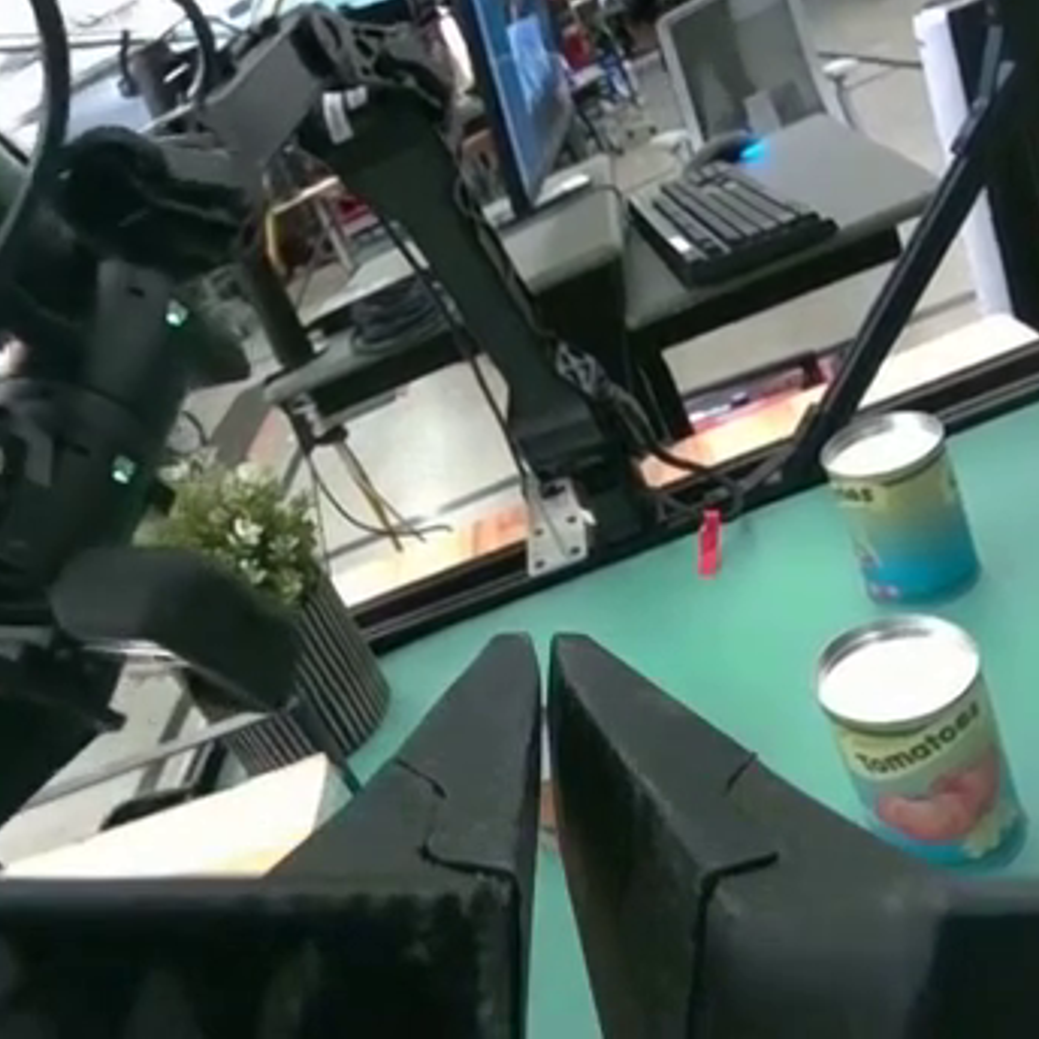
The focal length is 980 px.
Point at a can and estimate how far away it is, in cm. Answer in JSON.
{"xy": [904, 690], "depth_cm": 40.5}
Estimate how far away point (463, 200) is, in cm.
58.8
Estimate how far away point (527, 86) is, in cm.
112.9
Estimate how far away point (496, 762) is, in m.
0.07
